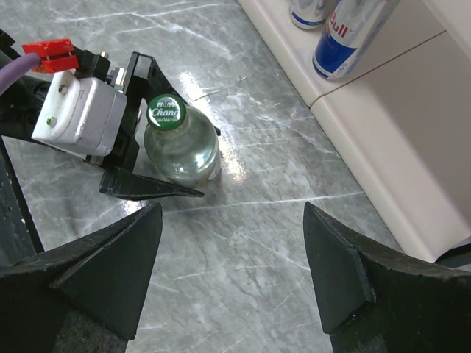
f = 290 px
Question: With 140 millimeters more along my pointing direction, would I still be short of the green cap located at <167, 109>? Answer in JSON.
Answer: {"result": false}

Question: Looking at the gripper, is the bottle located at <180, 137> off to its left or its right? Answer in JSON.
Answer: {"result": "left"}

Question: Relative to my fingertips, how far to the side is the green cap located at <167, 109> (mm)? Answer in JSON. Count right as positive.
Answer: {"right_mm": -45}

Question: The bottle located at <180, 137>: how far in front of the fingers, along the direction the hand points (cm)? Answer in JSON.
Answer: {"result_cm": 7.6}

